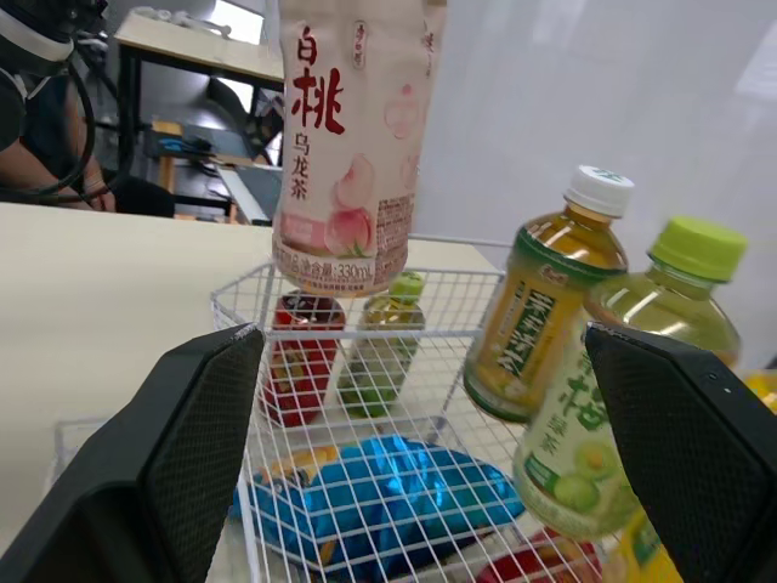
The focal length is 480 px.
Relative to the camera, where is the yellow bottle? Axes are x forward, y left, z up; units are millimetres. (247, -93, 24)
